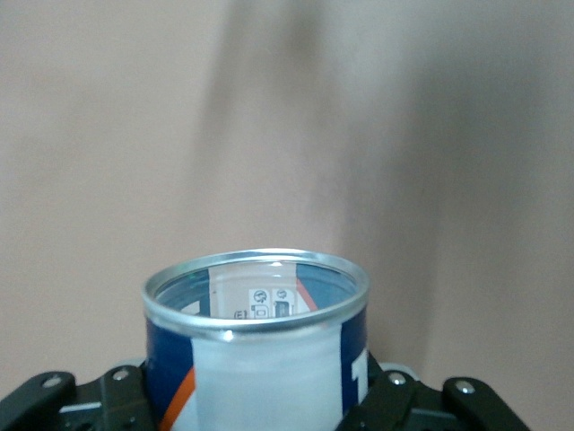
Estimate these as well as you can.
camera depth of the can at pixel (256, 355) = 8 cm
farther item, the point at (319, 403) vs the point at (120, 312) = The point at (120, 312)
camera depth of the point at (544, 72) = 31 cm
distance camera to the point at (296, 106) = 35 cm
